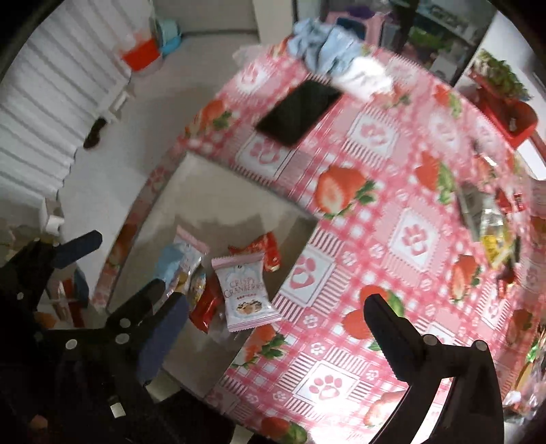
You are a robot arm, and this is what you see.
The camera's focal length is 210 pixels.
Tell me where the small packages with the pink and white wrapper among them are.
They are inside the open box on the table.
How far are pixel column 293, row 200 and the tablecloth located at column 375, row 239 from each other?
About 125mm, straight-line.
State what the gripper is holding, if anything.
Nothing that can be seen
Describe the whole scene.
A table covered with a pink and red checked cloth with strawberries and paw prints is seen from above, with black gripper parts at the edges of the view. An open, light-colored box on the table holds several small packages. A dark rectangular object, some cloth and other small items are also on the table.
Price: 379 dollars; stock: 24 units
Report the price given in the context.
379 dollars
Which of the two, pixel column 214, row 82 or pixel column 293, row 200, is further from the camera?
My answer is pixel column 214, row 82.
